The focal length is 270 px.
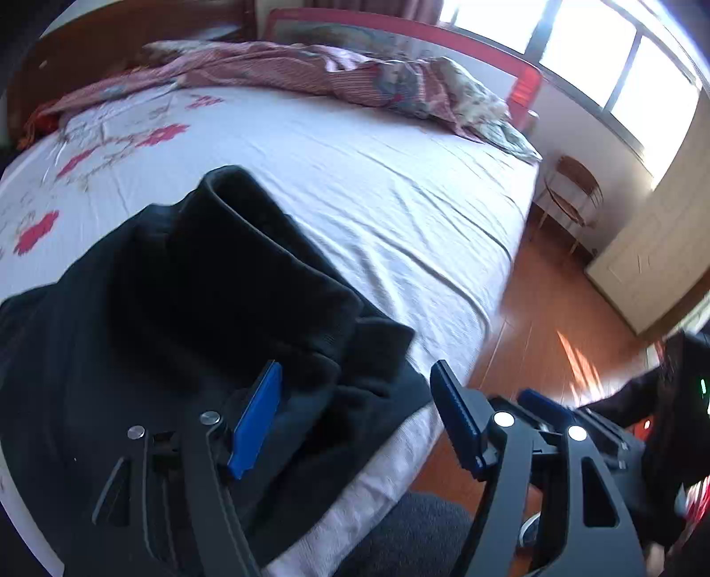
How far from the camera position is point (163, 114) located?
0.428 metres

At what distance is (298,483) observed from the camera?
132mm

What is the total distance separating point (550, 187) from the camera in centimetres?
138.5

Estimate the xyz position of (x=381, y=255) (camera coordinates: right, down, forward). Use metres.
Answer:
(0.029, -0.043, 0.277)

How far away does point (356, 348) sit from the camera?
0.609ft

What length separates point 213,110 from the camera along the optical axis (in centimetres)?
44.8

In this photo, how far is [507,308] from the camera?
1.021 meters

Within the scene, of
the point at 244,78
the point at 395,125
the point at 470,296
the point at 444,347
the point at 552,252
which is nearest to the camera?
the point at 444,347

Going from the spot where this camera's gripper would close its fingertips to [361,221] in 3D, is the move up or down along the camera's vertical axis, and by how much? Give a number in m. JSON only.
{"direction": "up", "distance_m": 0.121}

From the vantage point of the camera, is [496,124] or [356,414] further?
[496,124]

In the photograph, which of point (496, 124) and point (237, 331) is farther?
point (496, 124)

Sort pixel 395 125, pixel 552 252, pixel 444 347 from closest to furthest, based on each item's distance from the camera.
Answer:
1. pixel 444 347
2. pixel 395 125
3. pixel 552 252

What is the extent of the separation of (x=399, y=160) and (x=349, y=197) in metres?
0.171

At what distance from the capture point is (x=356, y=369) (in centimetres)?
17.9

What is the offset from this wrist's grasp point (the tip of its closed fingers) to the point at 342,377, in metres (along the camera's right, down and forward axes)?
(-0.007, 0.018, 0.045)

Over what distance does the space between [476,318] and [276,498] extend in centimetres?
25.6

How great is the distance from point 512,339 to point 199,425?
109.8cm

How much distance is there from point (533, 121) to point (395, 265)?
1368 mm

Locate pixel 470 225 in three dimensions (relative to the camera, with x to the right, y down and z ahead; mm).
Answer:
(171, -106, 364)

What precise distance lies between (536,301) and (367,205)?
116.7cm

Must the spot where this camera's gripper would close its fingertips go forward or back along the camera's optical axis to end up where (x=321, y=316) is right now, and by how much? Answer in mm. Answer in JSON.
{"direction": "forward", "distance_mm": 35}

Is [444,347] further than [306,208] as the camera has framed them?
No

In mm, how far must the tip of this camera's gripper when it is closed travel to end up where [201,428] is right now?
81

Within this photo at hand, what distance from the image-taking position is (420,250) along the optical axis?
0.297 meters

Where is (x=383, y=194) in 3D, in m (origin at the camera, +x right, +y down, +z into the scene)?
(0.039, -0.138, 0.346)

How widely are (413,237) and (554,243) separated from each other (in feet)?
5.949

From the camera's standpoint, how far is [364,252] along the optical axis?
0.273 meters
